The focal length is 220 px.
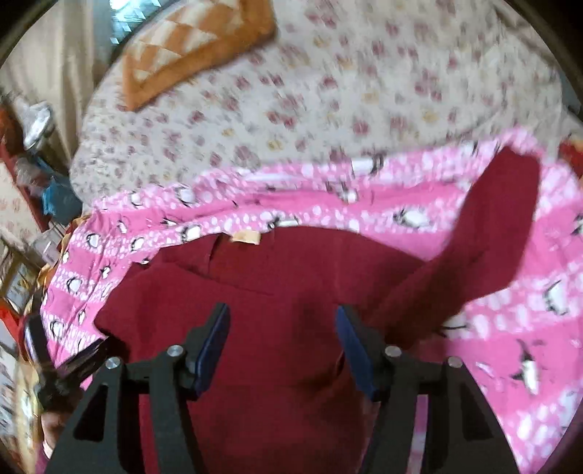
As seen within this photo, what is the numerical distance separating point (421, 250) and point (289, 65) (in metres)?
0.366

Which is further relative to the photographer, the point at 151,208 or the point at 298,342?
the point at 151,208

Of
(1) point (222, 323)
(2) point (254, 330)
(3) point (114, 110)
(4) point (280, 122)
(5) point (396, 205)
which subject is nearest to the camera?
(1) point (222, 323)

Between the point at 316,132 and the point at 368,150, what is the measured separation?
0.086 m

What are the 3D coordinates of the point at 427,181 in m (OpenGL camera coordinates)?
(0.216, 0.101, -0.267)

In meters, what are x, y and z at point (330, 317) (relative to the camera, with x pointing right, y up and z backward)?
(0.045, -0.062, -0.196)

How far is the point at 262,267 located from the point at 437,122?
13.80 inches

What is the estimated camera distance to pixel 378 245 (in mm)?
227

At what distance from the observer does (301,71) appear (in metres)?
0.301

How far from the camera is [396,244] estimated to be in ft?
0.774

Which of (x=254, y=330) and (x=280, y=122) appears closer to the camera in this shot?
(x=254, y=330)

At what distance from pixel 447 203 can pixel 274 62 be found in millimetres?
370

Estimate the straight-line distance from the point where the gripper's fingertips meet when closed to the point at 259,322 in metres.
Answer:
0.098

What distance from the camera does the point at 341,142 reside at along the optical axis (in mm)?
306

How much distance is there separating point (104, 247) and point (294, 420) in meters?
0.624

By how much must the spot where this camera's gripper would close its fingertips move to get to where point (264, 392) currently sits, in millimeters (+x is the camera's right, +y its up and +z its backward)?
(-15, -85, -34)

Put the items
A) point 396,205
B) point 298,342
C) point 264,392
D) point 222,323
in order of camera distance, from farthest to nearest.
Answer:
point 396,205
point 298,342
point 264,392
point 222,323

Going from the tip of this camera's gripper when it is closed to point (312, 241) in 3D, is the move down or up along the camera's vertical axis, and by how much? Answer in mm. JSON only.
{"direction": "up", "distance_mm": 46}

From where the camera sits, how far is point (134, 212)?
476mm

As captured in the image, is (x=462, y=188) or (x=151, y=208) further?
(x=151, y=208)

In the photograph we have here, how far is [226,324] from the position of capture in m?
0.109

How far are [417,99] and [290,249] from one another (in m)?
0.320

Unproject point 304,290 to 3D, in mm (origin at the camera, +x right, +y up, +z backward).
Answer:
(24, -42, -227)

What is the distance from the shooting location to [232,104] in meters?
0.353

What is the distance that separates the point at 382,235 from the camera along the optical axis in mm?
255

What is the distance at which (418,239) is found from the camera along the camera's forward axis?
0.757 feet

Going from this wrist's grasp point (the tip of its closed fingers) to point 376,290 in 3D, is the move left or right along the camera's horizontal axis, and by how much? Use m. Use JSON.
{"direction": "right", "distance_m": 0.089}
